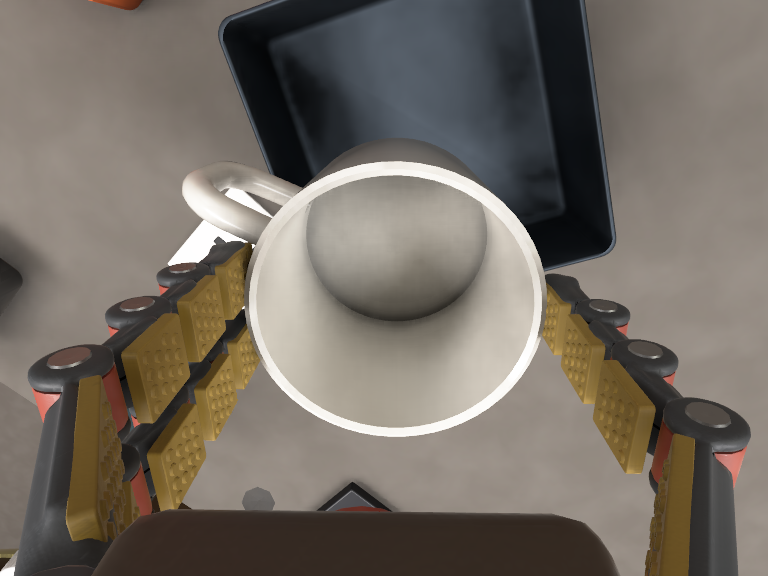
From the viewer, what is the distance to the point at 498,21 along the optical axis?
0.324 meters

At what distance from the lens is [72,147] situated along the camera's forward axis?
0.368 metres

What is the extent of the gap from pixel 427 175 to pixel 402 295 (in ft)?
0.373

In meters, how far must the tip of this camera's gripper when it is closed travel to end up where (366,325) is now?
0.084

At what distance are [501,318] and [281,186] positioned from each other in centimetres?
10.8

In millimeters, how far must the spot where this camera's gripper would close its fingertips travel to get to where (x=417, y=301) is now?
88

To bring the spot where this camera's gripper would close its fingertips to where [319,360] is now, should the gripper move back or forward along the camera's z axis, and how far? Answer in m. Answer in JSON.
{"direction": "forward", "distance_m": 0.035}

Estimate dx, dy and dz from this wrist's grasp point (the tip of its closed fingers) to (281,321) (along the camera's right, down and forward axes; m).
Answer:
(-0.043, 0.004, 0.023)

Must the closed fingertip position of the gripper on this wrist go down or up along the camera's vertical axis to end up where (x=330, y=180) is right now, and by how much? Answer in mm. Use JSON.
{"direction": "up", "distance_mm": 41}

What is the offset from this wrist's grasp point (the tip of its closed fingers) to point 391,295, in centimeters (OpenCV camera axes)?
(0.0, -0.5, 8.6)

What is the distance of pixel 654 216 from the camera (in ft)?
1.219

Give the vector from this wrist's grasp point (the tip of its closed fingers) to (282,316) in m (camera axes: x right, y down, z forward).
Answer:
(-0.043, 0.002, 0.025)

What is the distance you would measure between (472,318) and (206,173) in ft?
0.415

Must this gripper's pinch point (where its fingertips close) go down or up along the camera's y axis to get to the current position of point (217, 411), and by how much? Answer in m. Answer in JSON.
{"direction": "down", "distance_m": 0.027}

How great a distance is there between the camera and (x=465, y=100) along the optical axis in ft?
1.125

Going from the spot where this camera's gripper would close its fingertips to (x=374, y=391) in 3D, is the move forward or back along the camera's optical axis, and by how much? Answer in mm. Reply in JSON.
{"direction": "forward", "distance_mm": 34}

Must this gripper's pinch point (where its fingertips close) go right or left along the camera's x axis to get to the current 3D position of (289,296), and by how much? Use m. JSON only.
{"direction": "left", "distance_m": 0.043}

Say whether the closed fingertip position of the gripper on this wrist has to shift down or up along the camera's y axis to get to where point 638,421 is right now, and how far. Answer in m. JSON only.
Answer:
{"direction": "down", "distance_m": 0.019}

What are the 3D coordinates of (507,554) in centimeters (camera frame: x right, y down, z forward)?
(0.7, 1.5, 2.9)

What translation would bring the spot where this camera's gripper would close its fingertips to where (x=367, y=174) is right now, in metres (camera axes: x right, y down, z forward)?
(-0.008, -0.042, -0.021)
